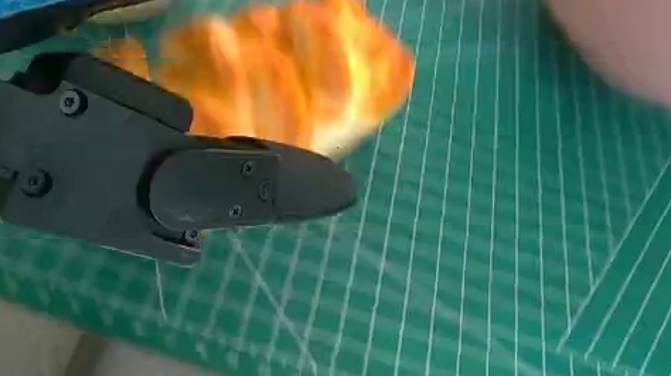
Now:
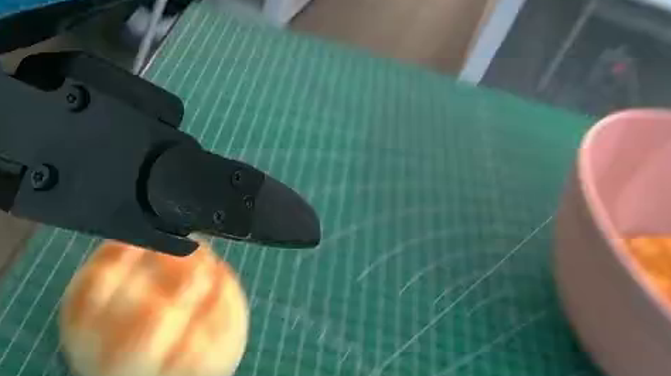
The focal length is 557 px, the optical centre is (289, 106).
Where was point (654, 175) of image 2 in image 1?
out of view
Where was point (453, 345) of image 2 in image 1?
[421, 7]
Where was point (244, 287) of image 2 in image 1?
out of view
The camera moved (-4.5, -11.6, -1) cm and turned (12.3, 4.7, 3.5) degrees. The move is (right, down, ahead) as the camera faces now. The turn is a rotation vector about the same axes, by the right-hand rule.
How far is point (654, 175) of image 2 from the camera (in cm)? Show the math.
Same point in image 1: out of view, so can't triangulate
Depth by eye ≈ 32.7 cm
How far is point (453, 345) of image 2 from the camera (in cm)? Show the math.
Same point in image 1: (421, 7)
Lens distortion: small
With the camera's turn undone = (421, 7) rotated by (-12.3, -4.7, -3.5) degrees = (369, 122)
Disparity in y = 122 − 345 = -223 px
Pixels from centre = 122 − 106 = 16 px
Depth = (focal length × move down − pixels from centre × move ahead) / disparity = (557 × (-11.6) − 16 × (-1)) / (-223) = (-6461.2 − (-16)) / (-223) = -6445.2 / (-223) = 28.9 cm
